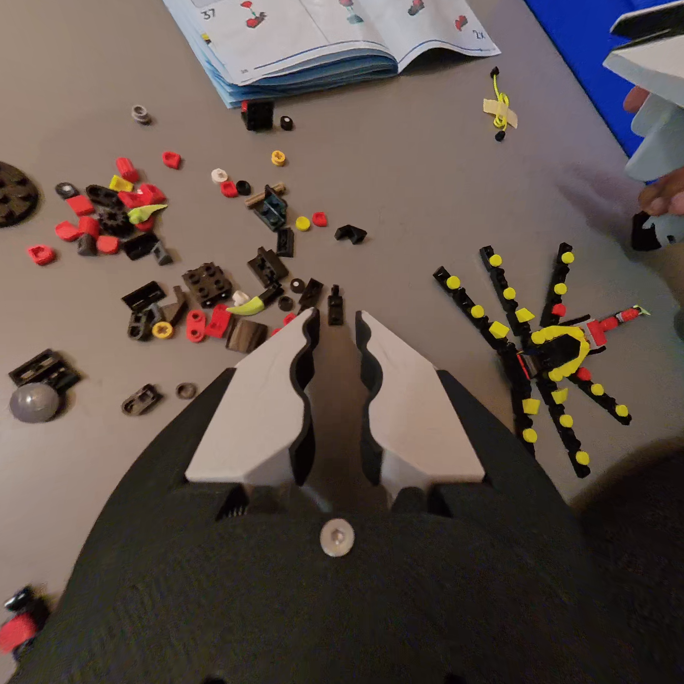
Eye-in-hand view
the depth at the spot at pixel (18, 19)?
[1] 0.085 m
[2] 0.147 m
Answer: 2
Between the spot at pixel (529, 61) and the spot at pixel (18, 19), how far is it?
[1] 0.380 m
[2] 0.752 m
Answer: 1
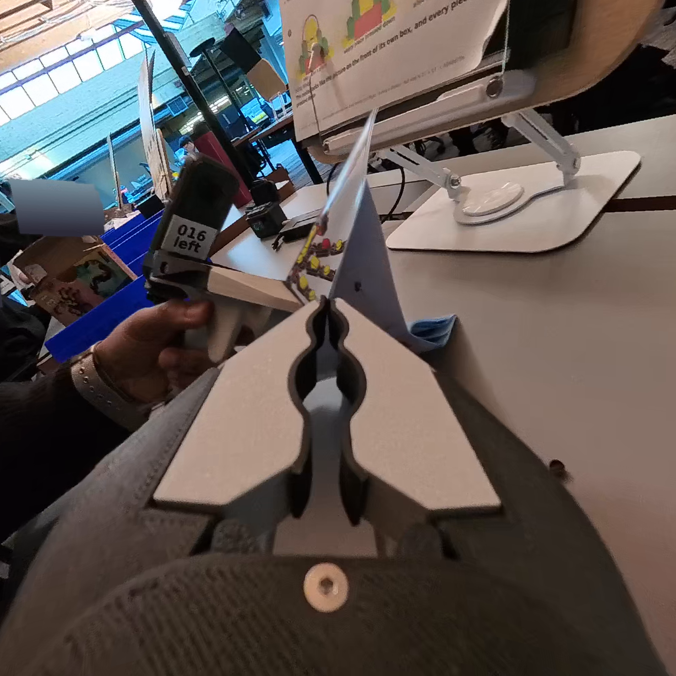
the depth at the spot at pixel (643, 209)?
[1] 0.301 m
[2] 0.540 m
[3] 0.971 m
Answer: 1
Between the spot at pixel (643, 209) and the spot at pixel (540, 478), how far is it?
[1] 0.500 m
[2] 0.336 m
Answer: 2
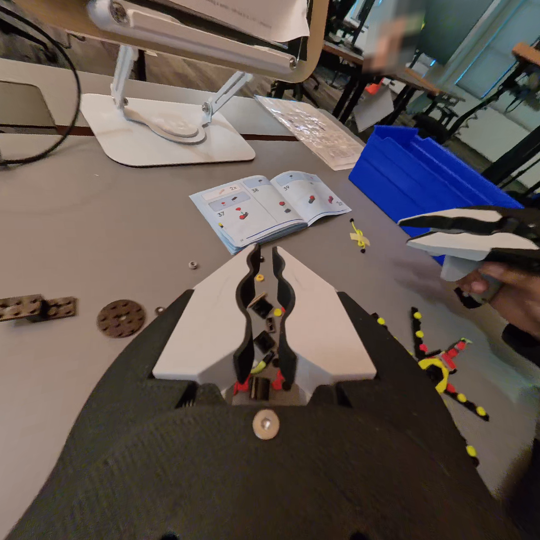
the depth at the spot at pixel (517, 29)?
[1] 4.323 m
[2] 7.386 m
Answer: 1
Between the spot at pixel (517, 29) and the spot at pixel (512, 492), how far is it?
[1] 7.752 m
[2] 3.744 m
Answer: 1
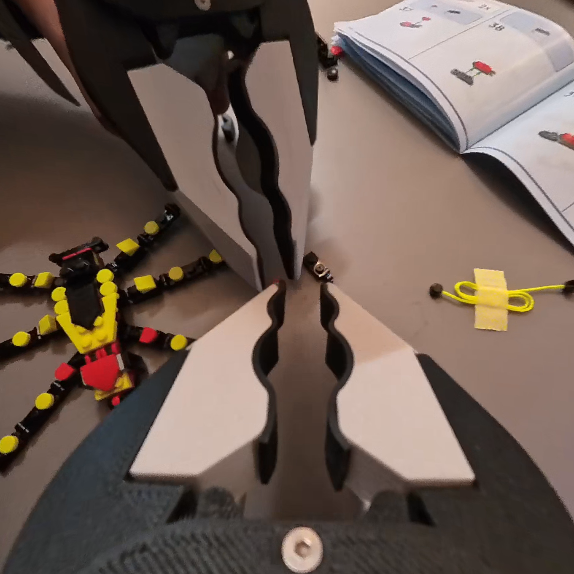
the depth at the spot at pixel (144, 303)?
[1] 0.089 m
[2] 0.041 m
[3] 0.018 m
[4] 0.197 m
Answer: 4
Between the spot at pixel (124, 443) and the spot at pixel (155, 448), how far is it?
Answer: 0.007 m
